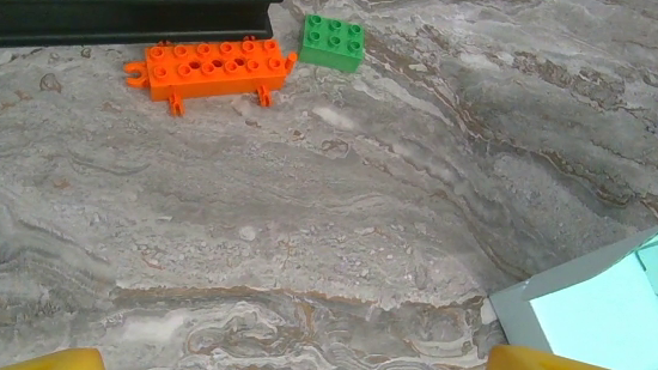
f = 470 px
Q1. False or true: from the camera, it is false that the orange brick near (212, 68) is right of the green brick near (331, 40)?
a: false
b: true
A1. b

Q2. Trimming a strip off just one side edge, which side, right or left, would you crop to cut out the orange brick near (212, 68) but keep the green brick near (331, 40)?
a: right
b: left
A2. b

